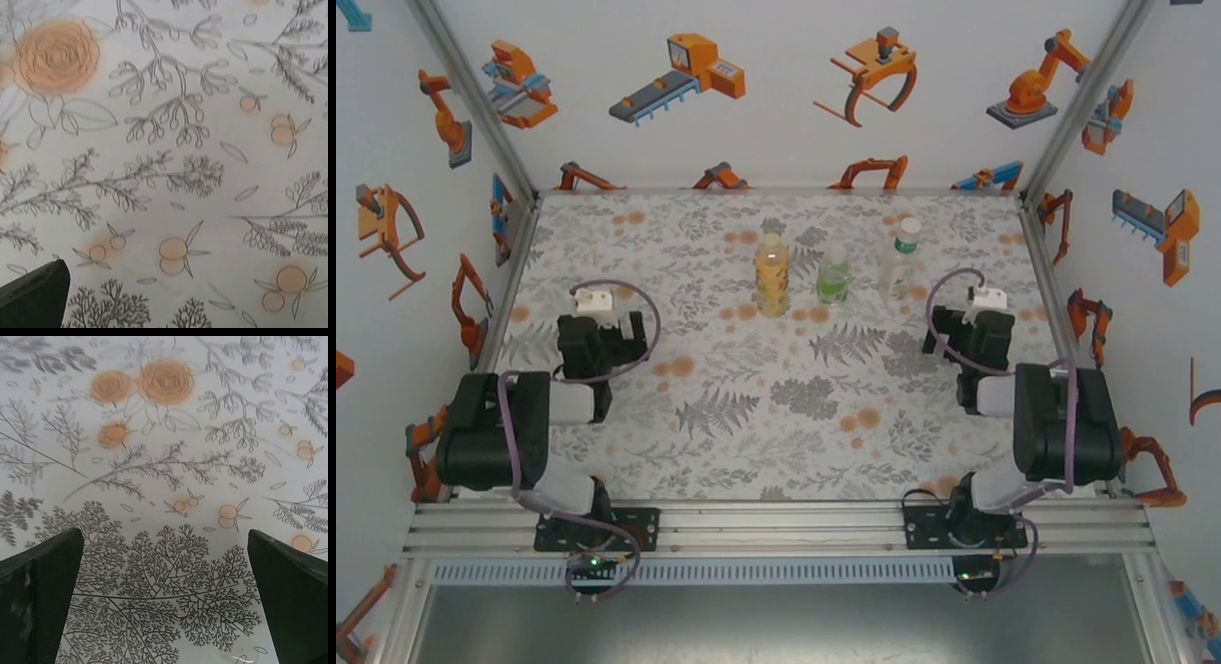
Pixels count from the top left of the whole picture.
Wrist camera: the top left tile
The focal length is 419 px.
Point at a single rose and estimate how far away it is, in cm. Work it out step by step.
Position in the image: (54, 56)
Edge pixels: (15, 57), (99, 57)
Apparent size = 99 - 15 = 84 px
Real size: about 3.9 cm
Distance = focal length * real size / apparent size = 419 * 3.9 / 84 = 19.5 cm
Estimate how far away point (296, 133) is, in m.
0.175
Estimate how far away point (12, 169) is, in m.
0.177
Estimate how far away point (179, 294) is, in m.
0.163
